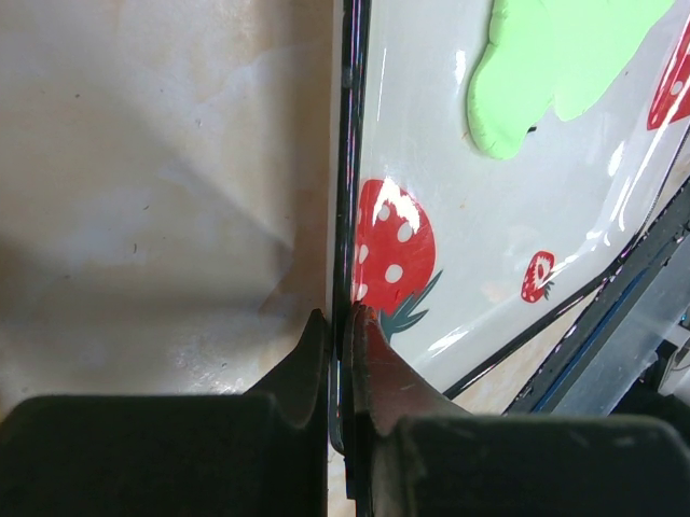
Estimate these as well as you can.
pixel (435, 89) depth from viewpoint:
13.6 centimetres
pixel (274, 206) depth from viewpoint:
12.1 centimetres
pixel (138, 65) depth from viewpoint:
8.5 centimetres
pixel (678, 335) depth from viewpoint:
84.6 centimetres
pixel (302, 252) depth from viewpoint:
13.6 centimetres
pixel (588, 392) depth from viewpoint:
55.7 centimetres
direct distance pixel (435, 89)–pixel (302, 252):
6.1 centimetres
